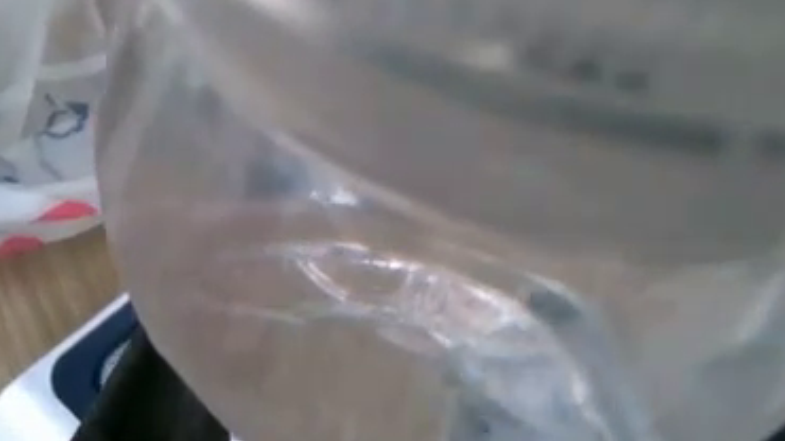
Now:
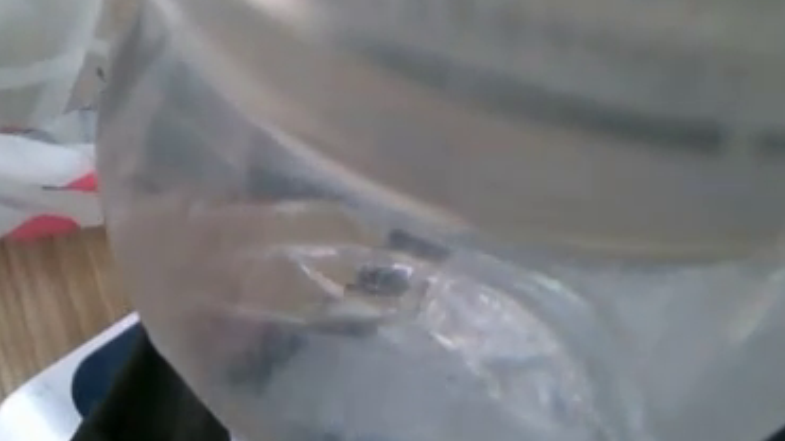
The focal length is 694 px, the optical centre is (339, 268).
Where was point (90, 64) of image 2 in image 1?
[39, 91]
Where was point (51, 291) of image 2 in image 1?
[24, 296]
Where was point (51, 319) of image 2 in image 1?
[26, 319]
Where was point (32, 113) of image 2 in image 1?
out of view
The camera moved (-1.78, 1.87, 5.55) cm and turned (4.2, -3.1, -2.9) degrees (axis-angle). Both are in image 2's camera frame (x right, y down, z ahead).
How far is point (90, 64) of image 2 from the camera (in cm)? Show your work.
Same point in image 1: (39, 91)
Lens distortion: small
Corrected for the turn = (39, 91) rotated by (-4.2, 3.1, 2.9) degrees = (95, 134)
Parallax in y = 134 − 64 = 70 px
Pixels from centre = 134 − 268 = -134 px
Depth = (focal length × move down − pixels from centre × move ahead) / parallax = (694 × 1.87 − (-134) × 5.55) / 70 = (1297.78 − (-743.7)) / 70 = 2041.48 / 70 = 29.2 cm
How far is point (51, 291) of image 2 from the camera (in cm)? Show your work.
Same point in image 1: (24, 296)
Lens distortion: small
Corrected for the turn = (24, 296) rotated by (-4.2, 3.1, 2.9) degrees = (65, 331)
Parallax in y = 331 − 291 = 40 px
Pixels from centre = 331 − 268 = 63 px
Depth = (focal length × move down − pixels from centre × move ahead) / parallax = (694 × 1.87 − 63 × 5.55) / 40 = (1297.78 − 349.65) / 40 = 948.13 / 40 = 23.7 cm
